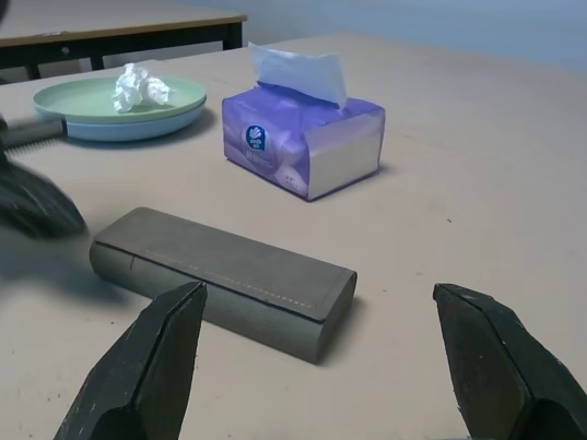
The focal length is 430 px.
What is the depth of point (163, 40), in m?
1.304
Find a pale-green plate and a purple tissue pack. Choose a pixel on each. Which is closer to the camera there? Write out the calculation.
Pale-green plate: at (77, 100), depth ≈ 51.7 cm
Purple tissue pack: at (313, 147), depth ≈ 33.5 cm
Depths: 33.5 < 51.7
Closer: purple tissue pack
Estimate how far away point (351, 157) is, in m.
0.370
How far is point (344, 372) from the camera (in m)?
0.213
